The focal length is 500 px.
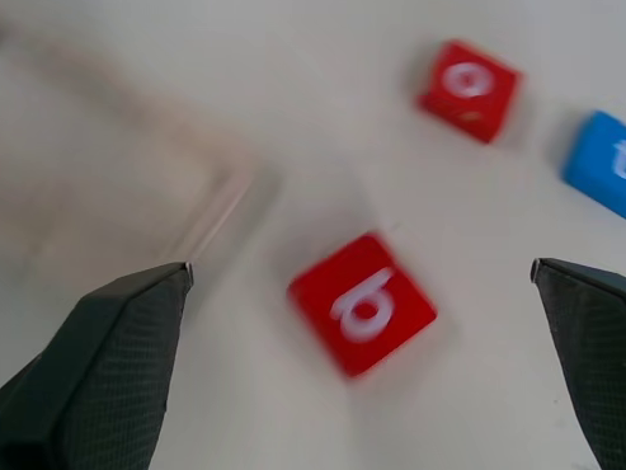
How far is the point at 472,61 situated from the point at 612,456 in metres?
0.138

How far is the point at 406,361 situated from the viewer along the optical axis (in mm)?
135

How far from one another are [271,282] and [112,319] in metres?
0.071

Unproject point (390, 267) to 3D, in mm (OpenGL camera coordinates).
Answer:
(22, -9, -139)

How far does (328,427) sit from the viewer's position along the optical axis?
0.127m

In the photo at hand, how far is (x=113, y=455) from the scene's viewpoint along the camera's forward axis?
0.069m

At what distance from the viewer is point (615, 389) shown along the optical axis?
0.073m

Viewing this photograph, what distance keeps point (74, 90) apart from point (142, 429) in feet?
0.379

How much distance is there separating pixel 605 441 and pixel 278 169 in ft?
0.362

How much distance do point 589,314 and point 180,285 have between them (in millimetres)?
74

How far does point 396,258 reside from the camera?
0.148 metres

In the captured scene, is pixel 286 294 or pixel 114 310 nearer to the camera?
pixel 114 310

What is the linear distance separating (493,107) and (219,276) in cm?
10.7

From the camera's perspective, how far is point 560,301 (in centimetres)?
9.1

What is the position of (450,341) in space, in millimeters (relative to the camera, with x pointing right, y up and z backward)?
(38, -30, -139)

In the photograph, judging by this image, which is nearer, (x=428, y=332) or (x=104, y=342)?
(x=104, y=342)

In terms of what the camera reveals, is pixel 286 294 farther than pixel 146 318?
Yes

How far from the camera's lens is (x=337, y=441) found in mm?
126

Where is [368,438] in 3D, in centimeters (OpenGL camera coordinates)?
(1.4, -5.2, -12.7)

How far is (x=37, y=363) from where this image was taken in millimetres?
65

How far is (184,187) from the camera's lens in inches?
5.93
